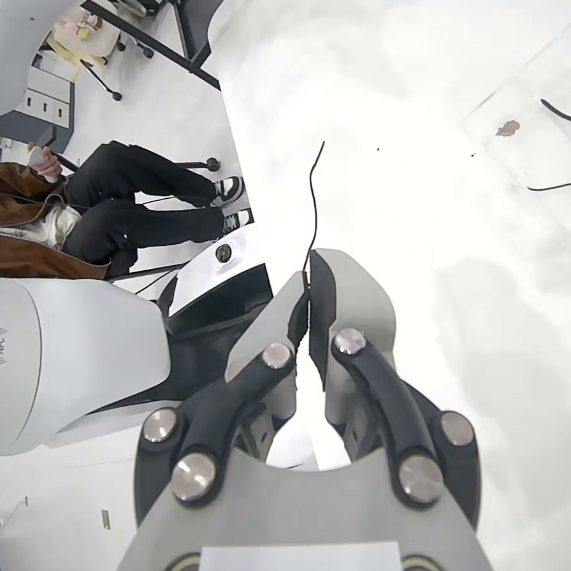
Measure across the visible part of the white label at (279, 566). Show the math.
True size ≈ 3.7 cm
Endpoints: (200, 566), (401, 566)
Size in the image = 401 - 200 = 201 px
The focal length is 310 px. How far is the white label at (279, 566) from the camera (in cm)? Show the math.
Distance from the camera = focal length * true size / size in the image = 310 * 3.7 / 201 = 5.7 cm
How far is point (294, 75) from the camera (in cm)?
33.1
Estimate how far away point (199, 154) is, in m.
1.459
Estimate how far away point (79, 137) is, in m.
2.482
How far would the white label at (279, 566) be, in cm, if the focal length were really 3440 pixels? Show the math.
Distance from the camera = focal length * true size / size in the image = 3440 * 3.7 / 201 = 63.3 cm
